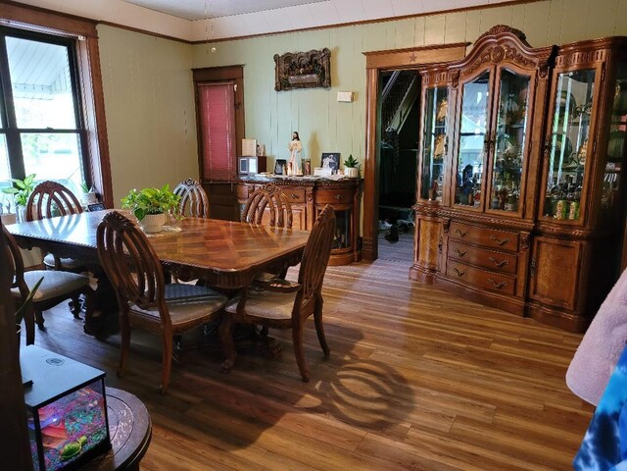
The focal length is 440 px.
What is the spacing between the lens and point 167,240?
277cm

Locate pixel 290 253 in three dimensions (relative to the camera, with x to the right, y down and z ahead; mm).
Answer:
(-134, 106, 2561)

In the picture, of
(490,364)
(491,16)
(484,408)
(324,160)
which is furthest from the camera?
(324,160)

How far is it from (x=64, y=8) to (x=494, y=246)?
4.52 metres

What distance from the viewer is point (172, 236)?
2.89 m

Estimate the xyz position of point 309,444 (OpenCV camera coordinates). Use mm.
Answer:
(-20, 957, 2018)

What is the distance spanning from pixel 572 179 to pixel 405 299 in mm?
1604

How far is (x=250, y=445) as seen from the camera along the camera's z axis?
2.00 meters

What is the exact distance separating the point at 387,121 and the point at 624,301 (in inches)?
250

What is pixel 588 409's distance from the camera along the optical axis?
227 centimetres

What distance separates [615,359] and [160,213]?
8.57 feet

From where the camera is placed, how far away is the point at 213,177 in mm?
5840

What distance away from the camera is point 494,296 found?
3660mm

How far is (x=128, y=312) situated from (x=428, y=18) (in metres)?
3.85

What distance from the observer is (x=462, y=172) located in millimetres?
3902

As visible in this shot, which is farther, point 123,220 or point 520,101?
point 520,101

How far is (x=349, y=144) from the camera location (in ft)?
16.4

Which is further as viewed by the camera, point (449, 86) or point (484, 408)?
point (449, 86)

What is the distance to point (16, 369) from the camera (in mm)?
668

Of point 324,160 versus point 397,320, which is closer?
point 397,320

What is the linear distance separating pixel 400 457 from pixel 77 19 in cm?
475

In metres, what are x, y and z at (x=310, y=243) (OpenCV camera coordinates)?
(-0.02, 0.04, 2.33)

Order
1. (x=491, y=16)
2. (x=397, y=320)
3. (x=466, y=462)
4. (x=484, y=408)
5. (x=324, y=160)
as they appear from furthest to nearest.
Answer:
(x=324, y=160)
(x=491, y=16)
(x=397, y=320)
(x=484, y=408)
(x=466, y=462)
